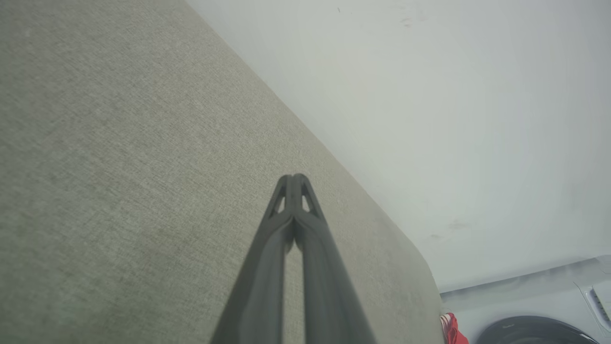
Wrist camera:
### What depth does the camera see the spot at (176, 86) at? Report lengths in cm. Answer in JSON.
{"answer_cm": 22.9}

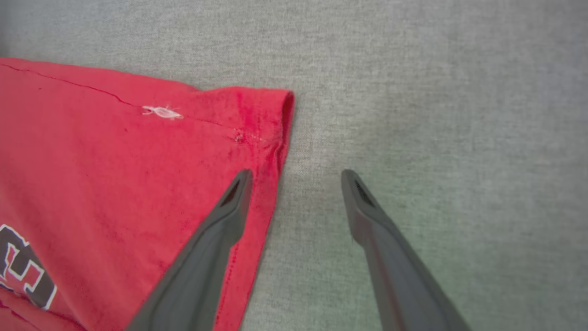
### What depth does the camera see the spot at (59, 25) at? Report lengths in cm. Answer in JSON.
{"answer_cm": 17.5}

